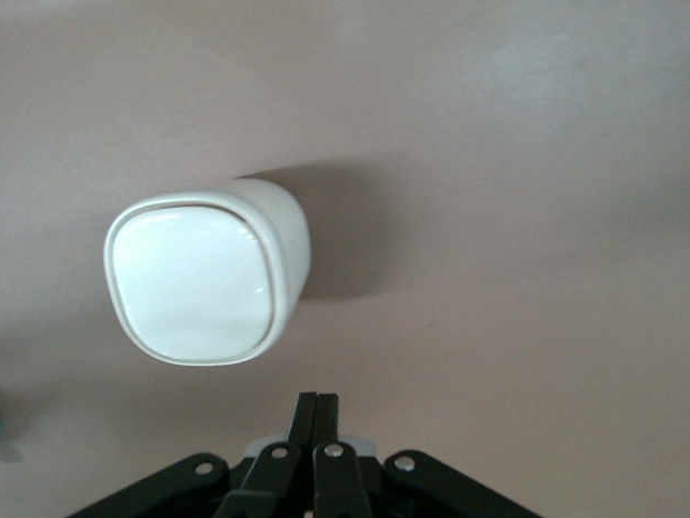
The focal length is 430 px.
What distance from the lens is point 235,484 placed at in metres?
0.105

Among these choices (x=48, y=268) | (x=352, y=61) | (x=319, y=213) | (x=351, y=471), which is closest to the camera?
(x=351, y=471)

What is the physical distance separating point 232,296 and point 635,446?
1.474 ft

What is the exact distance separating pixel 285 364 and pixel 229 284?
19.7cm

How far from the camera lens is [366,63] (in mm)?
372

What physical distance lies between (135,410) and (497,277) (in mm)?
442

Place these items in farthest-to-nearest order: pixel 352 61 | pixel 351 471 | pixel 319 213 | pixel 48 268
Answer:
pixel 48 268 > pixel 319 213 > pixel 352 61 > pixel 351 471

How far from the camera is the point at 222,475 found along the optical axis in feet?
0.347

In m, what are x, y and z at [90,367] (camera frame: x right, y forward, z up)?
(-0.298, 0.500, -0.127)

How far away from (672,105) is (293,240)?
337mm

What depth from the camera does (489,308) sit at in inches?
16.69

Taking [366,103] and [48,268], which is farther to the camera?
[48,268]

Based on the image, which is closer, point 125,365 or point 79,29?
point 79,29

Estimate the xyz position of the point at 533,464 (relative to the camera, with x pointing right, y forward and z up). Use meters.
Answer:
(0.209, 0.469, -0.227)

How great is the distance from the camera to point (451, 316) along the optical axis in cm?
43.1

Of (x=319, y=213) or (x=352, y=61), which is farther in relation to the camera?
(x=319, y=213)

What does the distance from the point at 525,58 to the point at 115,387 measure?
1.808 ft

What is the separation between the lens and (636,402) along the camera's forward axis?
0.435 m

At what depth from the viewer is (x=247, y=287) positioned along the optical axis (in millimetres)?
298

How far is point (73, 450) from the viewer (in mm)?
538

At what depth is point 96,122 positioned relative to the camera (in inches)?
16.29

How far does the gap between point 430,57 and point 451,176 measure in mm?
104

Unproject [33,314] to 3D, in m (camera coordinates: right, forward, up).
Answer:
(-0.355, 0.487, -0.063)
